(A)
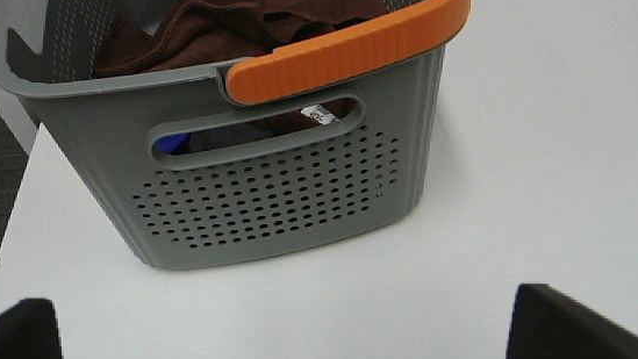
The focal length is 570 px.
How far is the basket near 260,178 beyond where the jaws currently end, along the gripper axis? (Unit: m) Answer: 0.226 metres
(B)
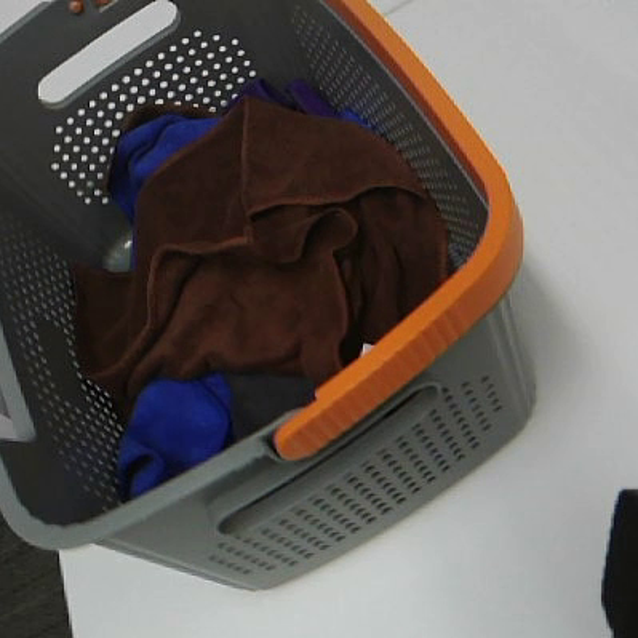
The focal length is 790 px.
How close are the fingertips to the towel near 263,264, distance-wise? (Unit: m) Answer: 0.394 metres
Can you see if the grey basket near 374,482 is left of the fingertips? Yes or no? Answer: no
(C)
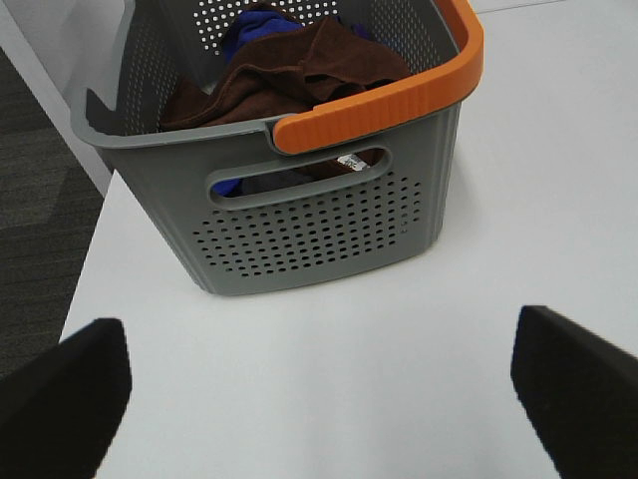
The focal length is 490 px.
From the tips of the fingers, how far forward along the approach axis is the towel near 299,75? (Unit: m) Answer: 0.358 metres
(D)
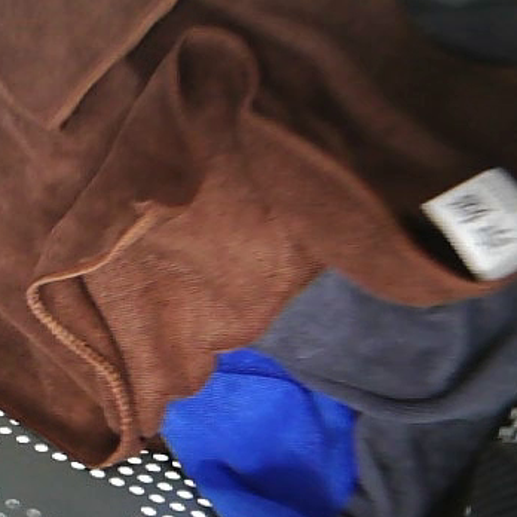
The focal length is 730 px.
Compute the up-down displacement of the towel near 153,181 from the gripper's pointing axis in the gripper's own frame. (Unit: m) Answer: 0.019 metres up
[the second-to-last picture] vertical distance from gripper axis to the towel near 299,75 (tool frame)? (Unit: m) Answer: 0.035 metres up
